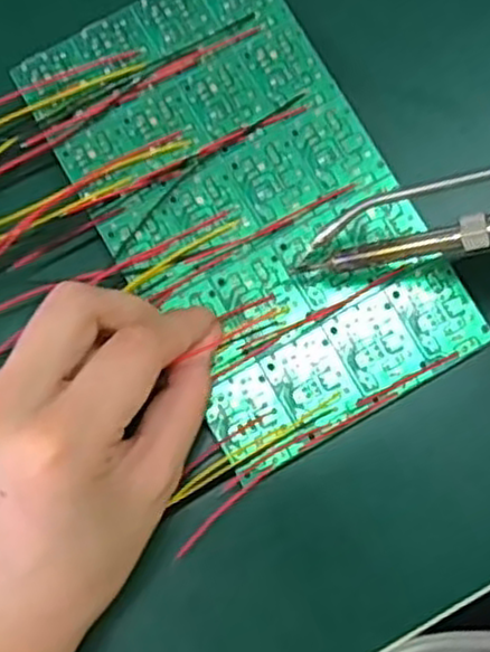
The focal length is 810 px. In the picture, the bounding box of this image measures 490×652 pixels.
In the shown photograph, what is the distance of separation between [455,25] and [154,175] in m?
0.137

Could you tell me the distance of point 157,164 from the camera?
0.295 m

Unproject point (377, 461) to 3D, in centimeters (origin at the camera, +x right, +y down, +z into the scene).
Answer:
(4.8, 4.9, 29.5)

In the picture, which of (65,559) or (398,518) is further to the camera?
(398,518)

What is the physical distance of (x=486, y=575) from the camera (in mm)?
286

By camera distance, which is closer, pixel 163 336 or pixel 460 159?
pixel 163 336

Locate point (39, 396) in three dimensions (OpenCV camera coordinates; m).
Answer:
(-0.058, 0.020, 0.229)

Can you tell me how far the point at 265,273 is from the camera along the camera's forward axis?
290mm

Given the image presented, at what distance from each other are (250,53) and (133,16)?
0.151ft

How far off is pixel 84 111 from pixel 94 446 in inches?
5.36

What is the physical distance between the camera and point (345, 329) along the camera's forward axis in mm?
287

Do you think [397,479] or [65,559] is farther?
[397,479]

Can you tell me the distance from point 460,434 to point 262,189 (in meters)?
0.114

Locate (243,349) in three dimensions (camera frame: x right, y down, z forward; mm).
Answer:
(-1, 8, 285)

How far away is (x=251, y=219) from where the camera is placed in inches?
11.51

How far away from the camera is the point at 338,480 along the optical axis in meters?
0.293

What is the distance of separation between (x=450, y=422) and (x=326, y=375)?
5.1 cm

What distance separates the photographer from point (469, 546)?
0.288 meters

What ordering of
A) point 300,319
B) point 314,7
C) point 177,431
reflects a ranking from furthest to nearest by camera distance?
point 314,7, point 300,319, point 177,431

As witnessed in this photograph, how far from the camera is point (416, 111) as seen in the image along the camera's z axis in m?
0.316

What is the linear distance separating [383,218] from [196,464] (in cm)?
11.0

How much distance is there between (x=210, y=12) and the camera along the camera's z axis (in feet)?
0.996

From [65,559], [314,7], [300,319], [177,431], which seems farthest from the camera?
[314,7]
